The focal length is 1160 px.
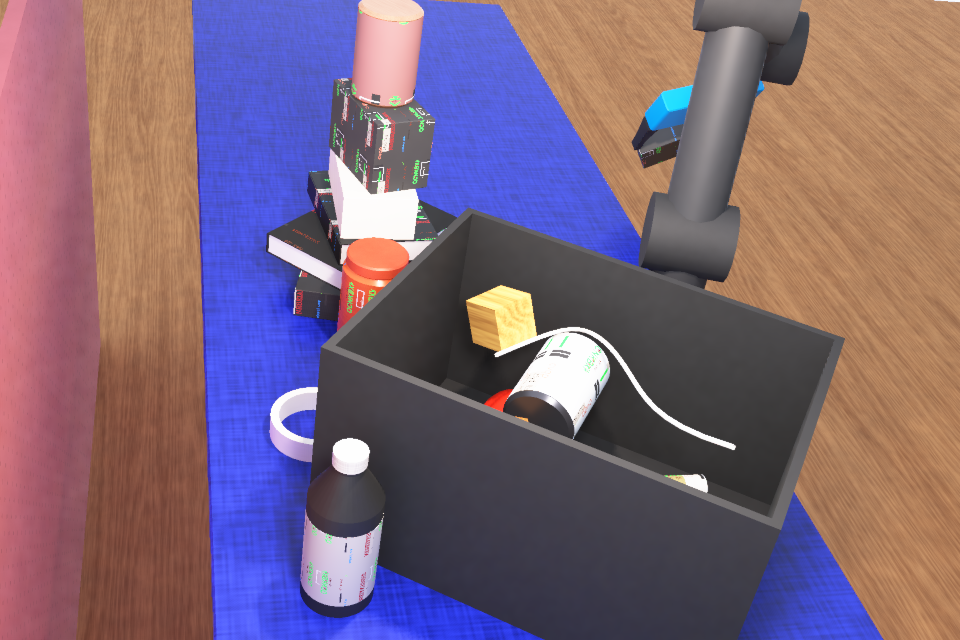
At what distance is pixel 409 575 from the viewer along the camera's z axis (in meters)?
1.074

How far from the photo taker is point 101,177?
3303 mm

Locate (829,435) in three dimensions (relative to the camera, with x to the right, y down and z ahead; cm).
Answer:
(83.8, 27.7, 279.0)

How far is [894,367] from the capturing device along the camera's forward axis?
3075 millimetres

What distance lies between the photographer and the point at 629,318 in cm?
119.1

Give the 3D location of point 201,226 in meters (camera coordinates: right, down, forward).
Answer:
(-0.366, -0.123, 1.529)

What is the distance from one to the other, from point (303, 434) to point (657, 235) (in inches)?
17.25

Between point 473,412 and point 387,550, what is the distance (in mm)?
201

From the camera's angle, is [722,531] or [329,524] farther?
[329,524]

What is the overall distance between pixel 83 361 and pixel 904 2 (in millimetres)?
4913

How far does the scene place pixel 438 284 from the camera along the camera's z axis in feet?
3.894

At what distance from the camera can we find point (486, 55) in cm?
215.8

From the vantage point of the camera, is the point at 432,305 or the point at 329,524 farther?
the point at 432,305

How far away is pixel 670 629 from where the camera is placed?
97.1 centimetres

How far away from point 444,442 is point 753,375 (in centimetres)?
35.8

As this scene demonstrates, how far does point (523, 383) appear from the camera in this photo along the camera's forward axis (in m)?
1.117

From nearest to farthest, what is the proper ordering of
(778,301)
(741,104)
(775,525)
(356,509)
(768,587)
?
1. (775,525)
2. (356,509)
3. (768,587)
4. (741,104)
5. (778,301)

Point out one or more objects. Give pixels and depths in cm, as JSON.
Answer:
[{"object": "block", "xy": [501, 318], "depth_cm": 113.4}]
